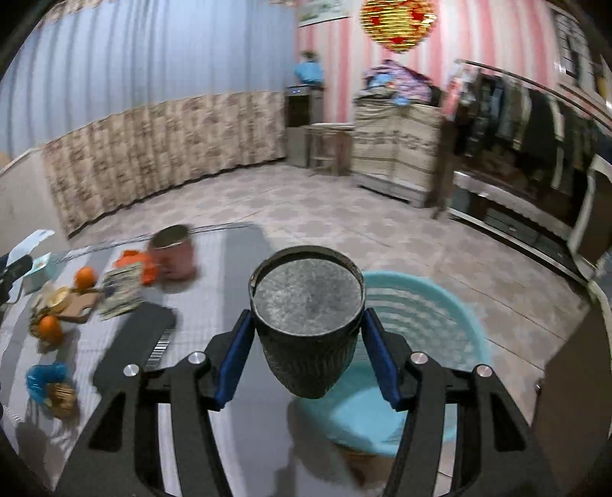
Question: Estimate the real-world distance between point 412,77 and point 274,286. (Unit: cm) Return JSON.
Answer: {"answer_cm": 220}

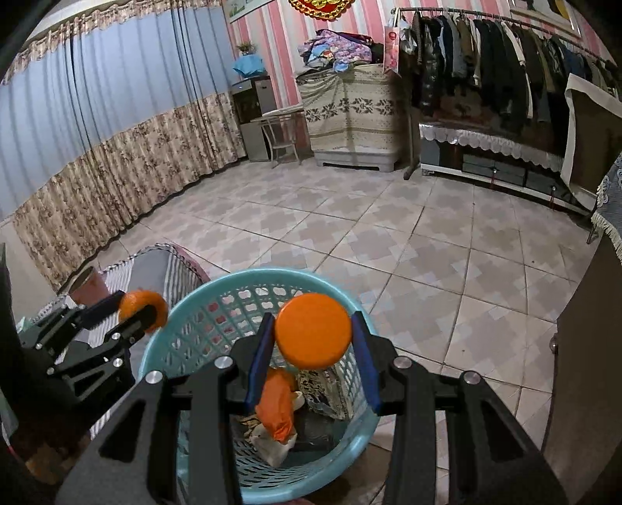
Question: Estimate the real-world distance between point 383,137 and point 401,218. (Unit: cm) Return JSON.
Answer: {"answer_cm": 78}

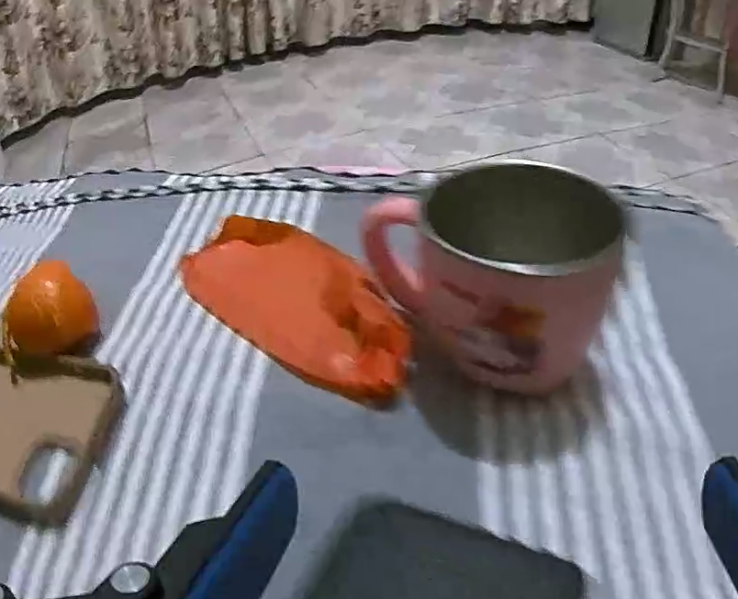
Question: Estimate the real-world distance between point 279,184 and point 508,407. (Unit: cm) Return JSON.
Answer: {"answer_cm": 20}

